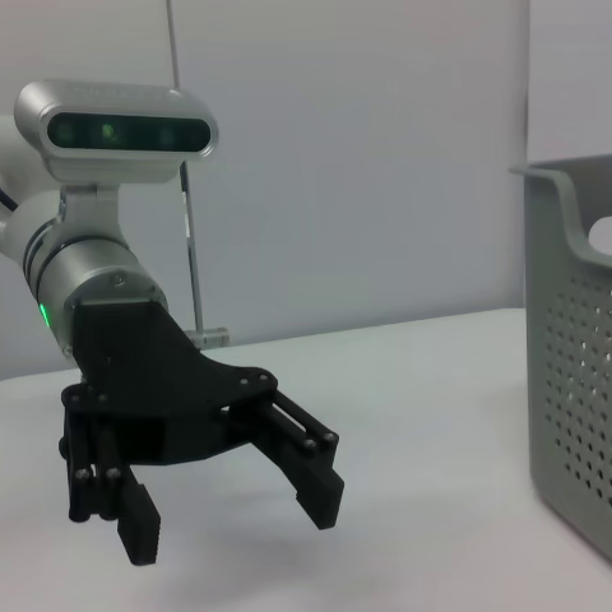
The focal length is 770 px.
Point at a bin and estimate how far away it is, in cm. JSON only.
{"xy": [576, 371], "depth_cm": 40.4}
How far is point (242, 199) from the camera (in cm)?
82.9
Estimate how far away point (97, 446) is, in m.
0.332
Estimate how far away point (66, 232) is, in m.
0.448
